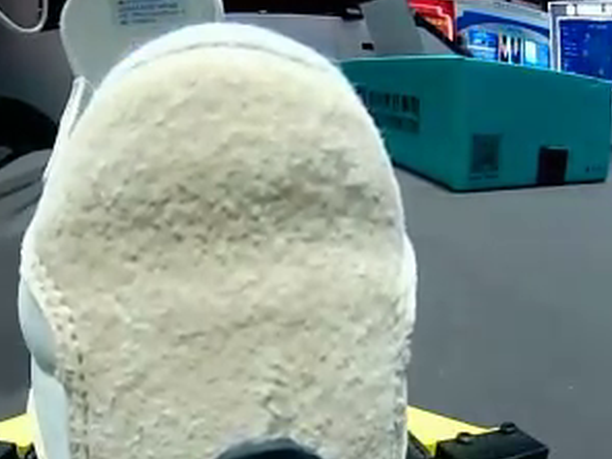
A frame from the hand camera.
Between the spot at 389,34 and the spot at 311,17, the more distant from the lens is the spot at 311,17.
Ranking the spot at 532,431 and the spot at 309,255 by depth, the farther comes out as the spot at 532,431.
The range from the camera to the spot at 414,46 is 815 millimeters.
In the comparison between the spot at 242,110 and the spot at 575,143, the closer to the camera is the spot at 242,110.
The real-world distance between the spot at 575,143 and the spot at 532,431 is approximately 468 millimeters.
